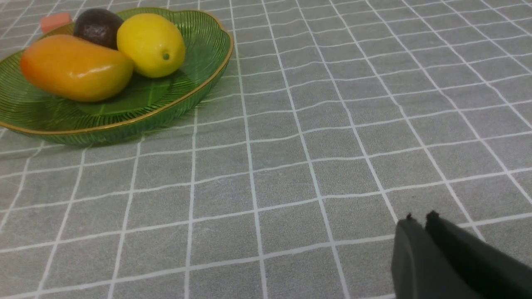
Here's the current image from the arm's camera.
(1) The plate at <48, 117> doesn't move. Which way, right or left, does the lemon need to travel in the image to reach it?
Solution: Left.
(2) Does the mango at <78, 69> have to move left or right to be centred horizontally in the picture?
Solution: Right.
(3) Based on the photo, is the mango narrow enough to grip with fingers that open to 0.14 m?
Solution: Yep.
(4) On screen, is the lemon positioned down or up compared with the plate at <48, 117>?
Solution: Up.
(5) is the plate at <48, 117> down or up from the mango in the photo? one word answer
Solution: Down.
